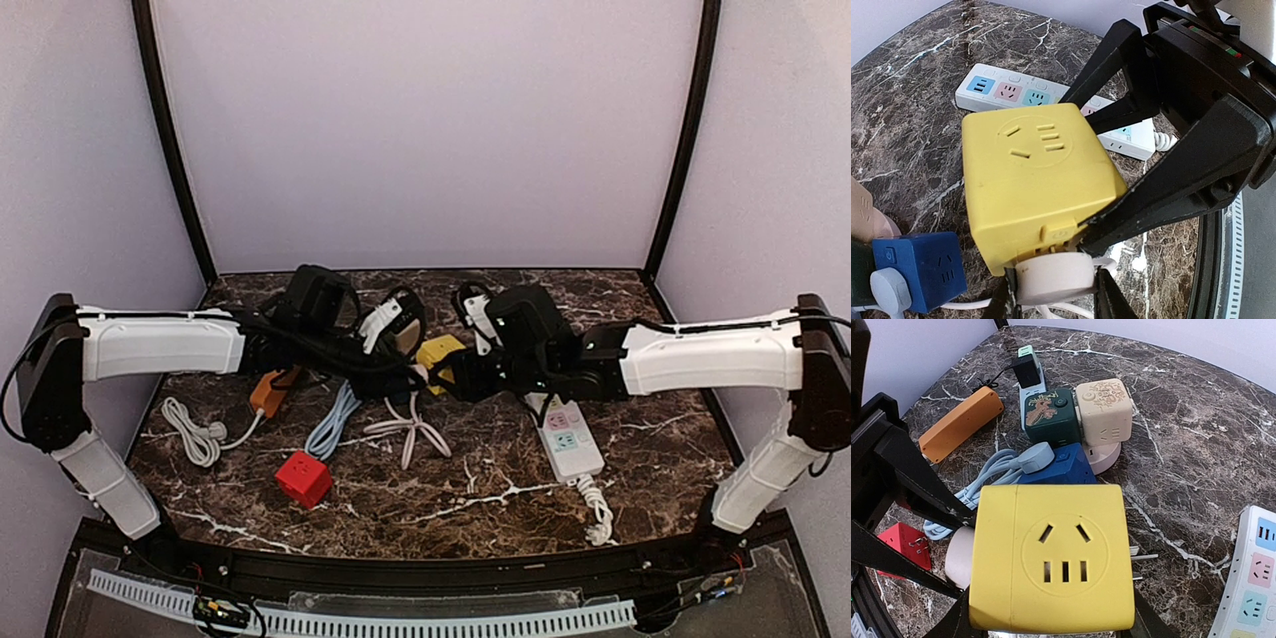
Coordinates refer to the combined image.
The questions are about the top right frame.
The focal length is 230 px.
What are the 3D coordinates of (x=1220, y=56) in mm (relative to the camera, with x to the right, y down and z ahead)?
(61, -39, 64)

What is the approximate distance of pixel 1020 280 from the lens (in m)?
0.08

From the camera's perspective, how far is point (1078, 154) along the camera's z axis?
8.7 cm

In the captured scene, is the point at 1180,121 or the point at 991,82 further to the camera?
the point at 991,82

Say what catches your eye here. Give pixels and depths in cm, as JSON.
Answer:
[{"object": "white plug", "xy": [1050, 278], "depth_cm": 7.4}]

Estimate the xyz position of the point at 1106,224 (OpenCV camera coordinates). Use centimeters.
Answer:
(1.8, 2.3, 7.9)

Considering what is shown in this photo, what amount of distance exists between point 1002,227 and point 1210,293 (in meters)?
0.35

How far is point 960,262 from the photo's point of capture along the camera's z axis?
18.0 centimetres

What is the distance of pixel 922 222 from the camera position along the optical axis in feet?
0.72

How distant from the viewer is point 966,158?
0.263 feet

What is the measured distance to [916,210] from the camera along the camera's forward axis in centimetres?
22.4

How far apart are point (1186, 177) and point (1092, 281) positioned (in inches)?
2.04

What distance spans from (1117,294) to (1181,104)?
0.10 meters

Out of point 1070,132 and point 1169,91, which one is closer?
point 1070,132

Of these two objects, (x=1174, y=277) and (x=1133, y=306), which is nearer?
(x=1133, y=306)

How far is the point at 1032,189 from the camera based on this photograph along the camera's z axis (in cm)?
7.4

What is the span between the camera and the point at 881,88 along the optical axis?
0.970 feet

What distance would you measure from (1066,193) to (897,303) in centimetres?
14.9
